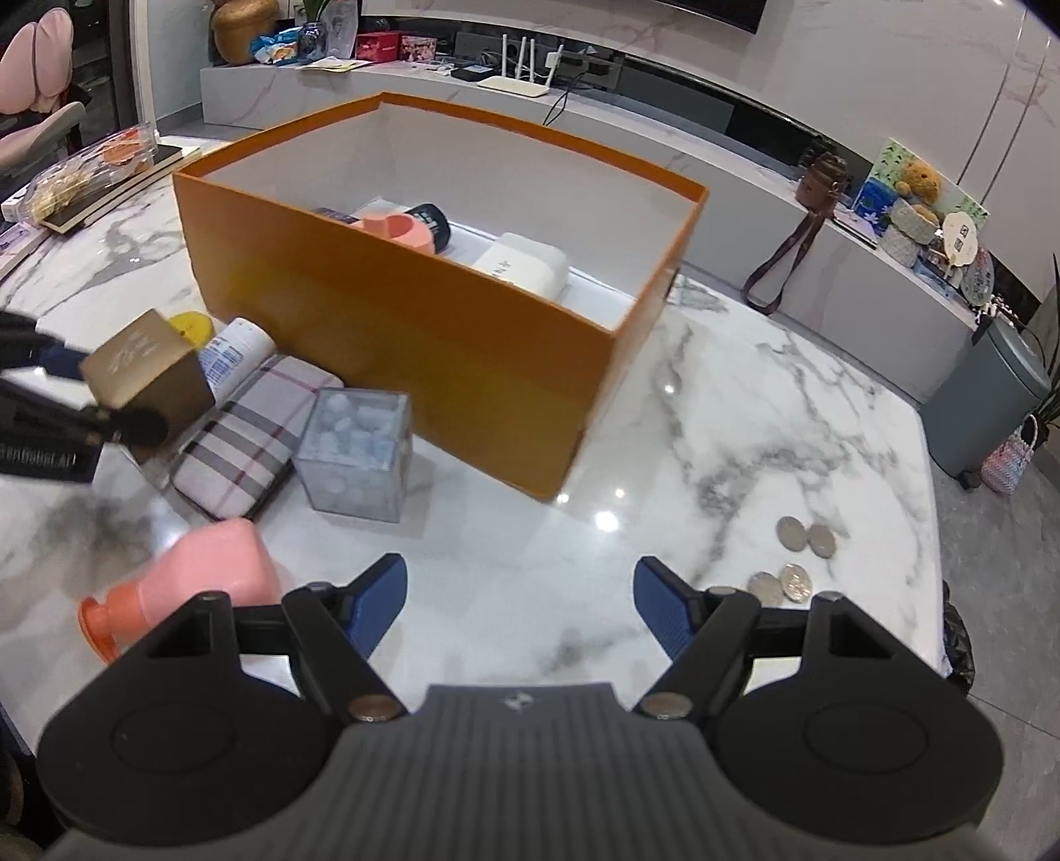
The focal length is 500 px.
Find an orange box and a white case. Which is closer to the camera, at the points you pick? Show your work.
Orange box: pixel (424, 338), depth ≈ 21.0 cm
White case: pixel (527, 265), depth ≈ 33.2 cm
Comparison: 21.0 < 33.2
Closer: orange box
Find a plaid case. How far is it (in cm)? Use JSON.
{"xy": [252, 438], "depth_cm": 22.4}
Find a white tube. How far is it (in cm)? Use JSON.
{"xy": [236, 352], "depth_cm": 25.1}
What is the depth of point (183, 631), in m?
0.068
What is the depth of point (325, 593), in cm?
9.2
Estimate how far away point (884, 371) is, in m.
1.116
